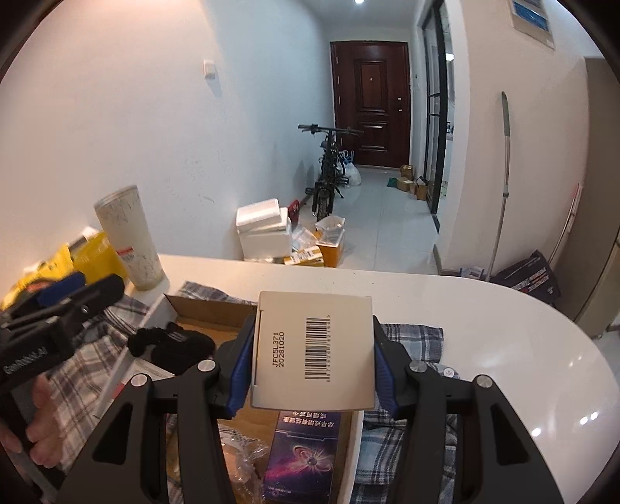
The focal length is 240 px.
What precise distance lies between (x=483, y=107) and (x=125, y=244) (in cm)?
142.8

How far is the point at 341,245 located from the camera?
1676mm

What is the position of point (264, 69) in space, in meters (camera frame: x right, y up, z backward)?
(-0.319, 1.340, -1.271)

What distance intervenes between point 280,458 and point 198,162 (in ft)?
3.77

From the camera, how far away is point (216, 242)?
1.21 m

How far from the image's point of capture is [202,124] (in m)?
0.92

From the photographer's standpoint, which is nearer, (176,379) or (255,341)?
(176,379)

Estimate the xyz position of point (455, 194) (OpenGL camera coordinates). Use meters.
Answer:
(0.845, 0.372, -1.150)

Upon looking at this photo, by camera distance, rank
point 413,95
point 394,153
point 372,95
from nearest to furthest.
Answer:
point 413,95 < point 372,95 < point 394,153

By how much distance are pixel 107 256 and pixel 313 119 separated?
271.6 centimetres

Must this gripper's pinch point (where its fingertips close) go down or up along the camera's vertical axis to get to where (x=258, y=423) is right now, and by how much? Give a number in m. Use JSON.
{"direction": "down", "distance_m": 0.109}

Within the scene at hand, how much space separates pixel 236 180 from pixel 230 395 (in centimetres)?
139.9

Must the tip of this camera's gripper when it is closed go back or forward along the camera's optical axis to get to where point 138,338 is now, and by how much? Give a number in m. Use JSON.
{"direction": "forward", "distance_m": 0.053}

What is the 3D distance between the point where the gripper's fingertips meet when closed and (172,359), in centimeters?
14.8

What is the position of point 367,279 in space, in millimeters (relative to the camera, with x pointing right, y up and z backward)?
(84, -30, -339)

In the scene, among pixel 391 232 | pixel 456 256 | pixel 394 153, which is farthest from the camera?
pixel 394 153

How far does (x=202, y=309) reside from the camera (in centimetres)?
25.5

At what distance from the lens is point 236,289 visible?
1.109 feet

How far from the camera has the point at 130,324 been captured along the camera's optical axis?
247mm

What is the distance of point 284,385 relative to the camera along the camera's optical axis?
84mm

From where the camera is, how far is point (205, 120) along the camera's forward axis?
937 mm

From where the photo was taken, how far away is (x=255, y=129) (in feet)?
4.52

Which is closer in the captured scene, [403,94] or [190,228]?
[190,228]

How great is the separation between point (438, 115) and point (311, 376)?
98.57 inches

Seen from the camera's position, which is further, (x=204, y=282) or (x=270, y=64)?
(x=270, y=64)

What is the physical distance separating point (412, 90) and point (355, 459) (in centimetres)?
396.0

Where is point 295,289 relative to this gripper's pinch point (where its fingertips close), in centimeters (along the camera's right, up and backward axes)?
(-2.1, -0.6, -20.2)
